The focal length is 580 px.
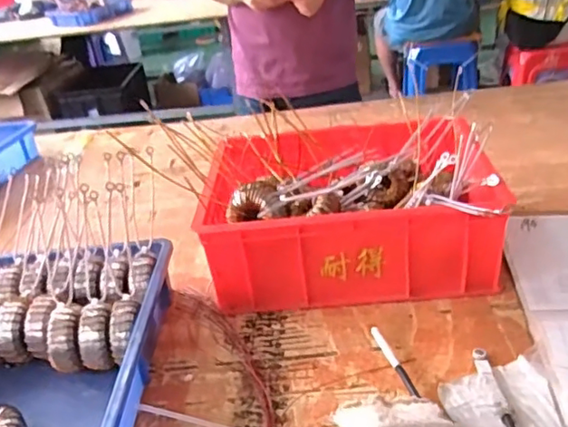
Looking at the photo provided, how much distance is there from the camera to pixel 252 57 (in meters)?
1.542

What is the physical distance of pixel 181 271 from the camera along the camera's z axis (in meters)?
0.915

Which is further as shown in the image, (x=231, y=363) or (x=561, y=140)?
(x=561, y=140)

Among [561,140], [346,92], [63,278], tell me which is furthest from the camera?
[346,92]

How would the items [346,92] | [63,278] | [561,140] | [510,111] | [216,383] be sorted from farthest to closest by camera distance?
[346,92] → [510,111] → [561,140] → [63,278] → [216,383]

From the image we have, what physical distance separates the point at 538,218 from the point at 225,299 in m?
0.490

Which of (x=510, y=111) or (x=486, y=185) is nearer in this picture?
(x=486, y=185)

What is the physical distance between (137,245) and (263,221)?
19.1 cm

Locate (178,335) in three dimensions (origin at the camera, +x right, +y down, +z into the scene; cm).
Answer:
(-13.9, 16.2, 77.5)

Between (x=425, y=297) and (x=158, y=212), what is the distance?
52.9 centimetres

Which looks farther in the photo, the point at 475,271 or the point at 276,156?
the point at 276,156

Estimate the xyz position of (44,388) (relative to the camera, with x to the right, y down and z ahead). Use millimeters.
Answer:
(-294, 215, 723)

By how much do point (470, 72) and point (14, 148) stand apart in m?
2.118

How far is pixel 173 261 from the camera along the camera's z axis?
944 mm

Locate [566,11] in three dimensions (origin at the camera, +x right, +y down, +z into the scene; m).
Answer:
(1.162, -0.830, 2.372)

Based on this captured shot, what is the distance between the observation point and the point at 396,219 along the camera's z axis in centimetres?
72.3

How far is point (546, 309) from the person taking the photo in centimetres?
71.9

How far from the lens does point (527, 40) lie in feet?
8.272

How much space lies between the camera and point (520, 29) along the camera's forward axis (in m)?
2.504

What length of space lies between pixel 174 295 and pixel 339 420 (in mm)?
387

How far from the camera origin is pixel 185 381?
703 mm

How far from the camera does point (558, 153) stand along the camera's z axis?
1063 mm

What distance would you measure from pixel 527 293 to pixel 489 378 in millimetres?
155
